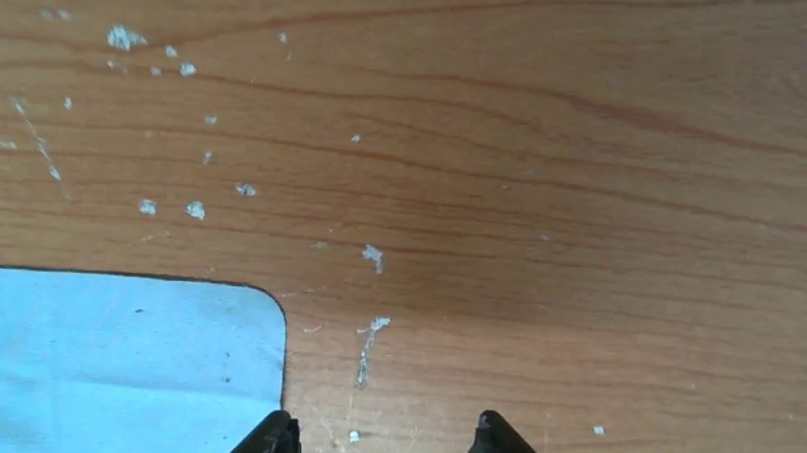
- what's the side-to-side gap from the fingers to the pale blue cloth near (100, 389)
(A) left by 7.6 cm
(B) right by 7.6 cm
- (A)
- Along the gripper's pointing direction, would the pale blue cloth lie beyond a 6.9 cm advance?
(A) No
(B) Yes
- (A)
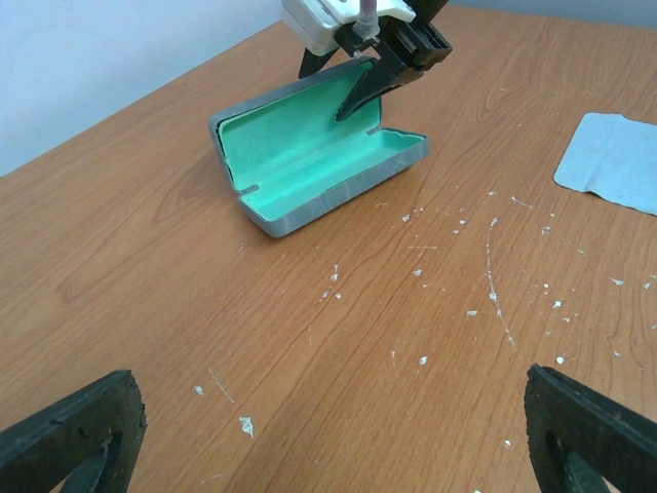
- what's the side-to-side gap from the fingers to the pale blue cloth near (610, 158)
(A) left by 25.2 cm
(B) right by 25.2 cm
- (B)
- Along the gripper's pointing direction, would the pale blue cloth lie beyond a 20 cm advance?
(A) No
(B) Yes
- (B)
